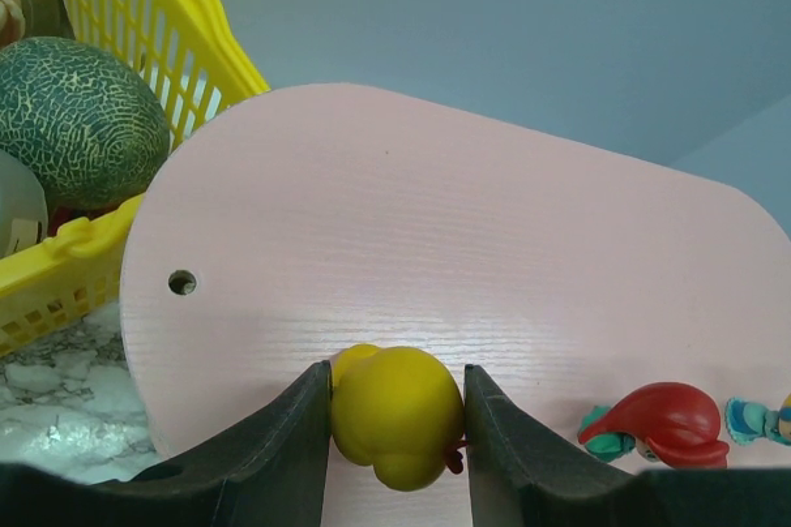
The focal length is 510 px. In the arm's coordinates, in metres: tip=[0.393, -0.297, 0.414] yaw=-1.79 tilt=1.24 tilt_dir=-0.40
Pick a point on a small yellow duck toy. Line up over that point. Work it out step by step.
Small yellow duck toy: pixel (396, 403)
Where the gripper would land: (399, 377)
Offset right in the image ≈ -0.009 m
Offset up in the image ≈ -0.011 m
Image right, in the arm's axes = (cos(yaw), sin(yaw)) = (cos(-1.79), sin(-1.79)) = (-0.217, -0.976)
Image up, in the arm's axes = (-sin(yaw), cos(yaw)) = (0.976, -0.217)
Move = offset right * image right + offset up * image up = -0.009 * (-0.217, -0.976) + (-0.011) * (0.976, -0.217) = (-0.009, 0.011) m
New position = tip + move = (0.393, -0.297) + (-0.009, 0.011) = (0.384, -0.286) m
Length of the move = sqrt((-0.009)^2 + 0.011^2) = 0.014 m
Already lined up (within 0.02 m)? 0.014 < 0.02, so yes
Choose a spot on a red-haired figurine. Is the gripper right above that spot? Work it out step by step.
Red-haired figurine: pixel (668, 420)
Where the gripper would land: (399, 377)
Offset right in the image ≈ 0.105 m
Offset up in the image ≈ -0.009 m
Image right, in the arm's axes = (cos(yaw), sin(yaw)) = (cos(-1.79), sin(-1.79)) = (-0.217, -0.976)
Image up, in the arm's axes = (-sin(yaw), cos(yaw)) = (0.976, -0.217)
Move = offset right * image right + offset up * image up = 0.105 * (-0.217, -0.976) + (-0.009) * (0.976, -0.217) = (-0.032, -0.101) m
New position = tip + move = (0.393, -0.297) + (-0.032, -0.101) = (0.361, -0.398) m
Length of the move = sqrt((-0.032)^2 + (-0.101)^2) = 0.106 m
Lined up (within 0.02 m)? 0.106 >= 0.02, so no
